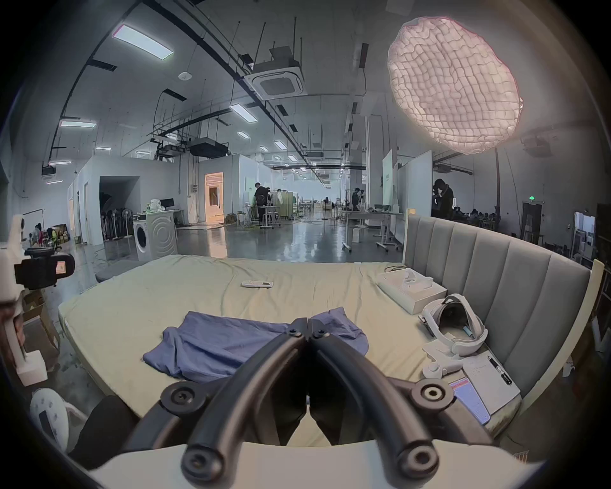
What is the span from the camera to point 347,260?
285.0 cm

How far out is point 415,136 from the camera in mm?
5302

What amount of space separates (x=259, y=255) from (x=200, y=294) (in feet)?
8.07

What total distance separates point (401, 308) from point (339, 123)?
7.89m

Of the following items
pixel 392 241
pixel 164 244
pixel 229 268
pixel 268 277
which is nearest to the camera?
pixel 268 277

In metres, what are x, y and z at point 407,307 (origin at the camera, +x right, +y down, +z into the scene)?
(0.406, 0.247, 0.623)

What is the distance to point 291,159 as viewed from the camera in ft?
23.89

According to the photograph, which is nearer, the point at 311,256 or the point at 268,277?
the point at 268,277

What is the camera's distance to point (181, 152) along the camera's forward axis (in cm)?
599.5

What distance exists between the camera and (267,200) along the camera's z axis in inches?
257.28

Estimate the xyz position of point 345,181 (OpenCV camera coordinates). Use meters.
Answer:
(1.642, -2.600, 7.054)

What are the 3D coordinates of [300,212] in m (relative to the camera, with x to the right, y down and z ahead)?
(-0.187, -1.341, 7.344)

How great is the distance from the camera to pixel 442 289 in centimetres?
62.9

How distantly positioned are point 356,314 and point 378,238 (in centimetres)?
423.4

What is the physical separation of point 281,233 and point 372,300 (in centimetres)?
453.6

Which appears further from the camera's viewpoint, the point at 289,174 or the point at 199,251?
the point at 289,174

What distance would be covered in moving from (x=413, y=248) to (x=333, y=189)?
6.69 meters

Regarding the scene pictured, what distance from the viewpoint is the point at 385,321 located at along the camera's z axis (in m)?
0.58

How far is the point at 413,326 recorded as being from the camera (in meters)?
0.53

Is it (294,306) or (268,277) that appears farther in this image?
(268,277)

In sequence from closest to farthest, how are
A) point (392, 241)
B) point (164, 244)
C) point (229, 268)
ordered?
point (229, 268)
point (164, 244)
point (392, 241)

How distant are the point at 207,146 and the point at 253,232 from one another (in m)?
4.20

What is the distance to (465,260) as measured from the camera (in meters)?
0.53
